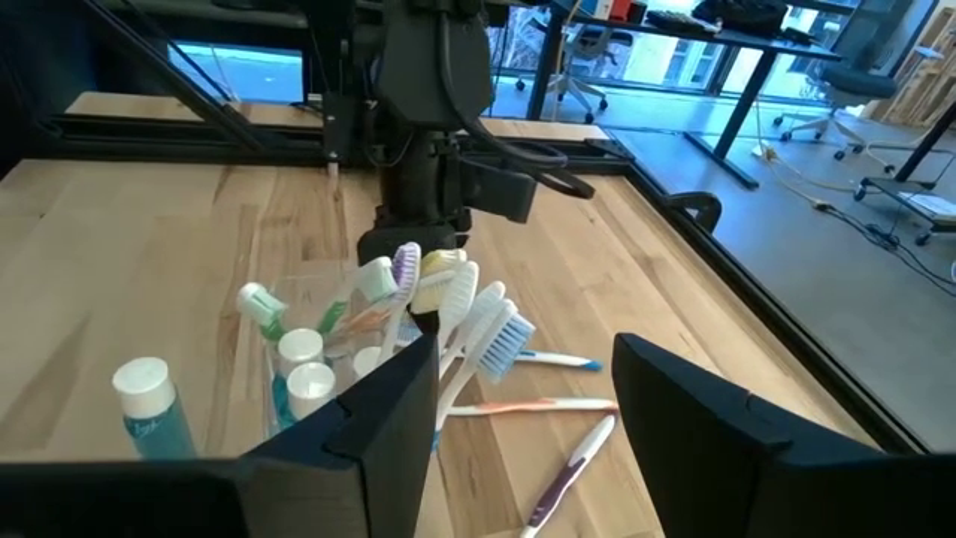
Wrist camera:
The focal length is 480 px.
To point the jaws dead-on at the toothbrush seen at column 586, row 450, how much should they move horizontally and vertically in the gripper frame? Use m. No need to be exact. right: 0.06; down: 0.18
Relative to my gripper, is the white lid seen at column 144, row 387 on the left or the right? left
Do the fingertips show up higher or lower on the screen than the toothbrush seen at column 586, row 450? higher
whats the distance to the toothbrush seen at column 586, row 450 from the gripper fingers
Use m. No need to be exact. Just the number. 0.26
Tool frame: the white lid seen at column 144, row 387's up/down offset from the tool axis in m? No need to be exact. down: 0.07
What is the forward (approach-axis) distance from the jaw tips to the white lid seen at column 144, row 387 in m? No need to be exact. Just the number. 0.09
